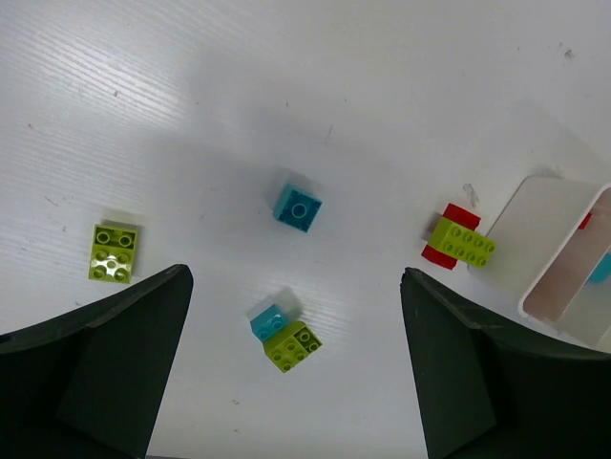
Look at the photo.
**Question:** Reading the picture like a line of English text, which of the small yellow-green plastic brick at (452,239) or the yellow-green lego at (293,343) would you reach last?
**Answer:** The small yellow-green plastic brick.

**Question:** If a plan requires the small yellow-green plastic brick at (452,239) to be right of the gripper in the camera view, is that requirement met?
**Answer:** Yes.

